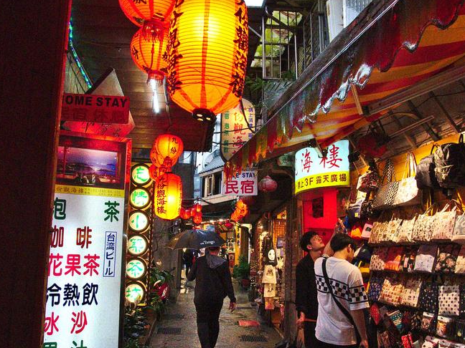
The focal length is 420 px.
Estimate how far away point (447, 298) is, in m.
5.098
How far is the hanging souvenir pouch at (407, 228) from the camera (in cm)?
586.3
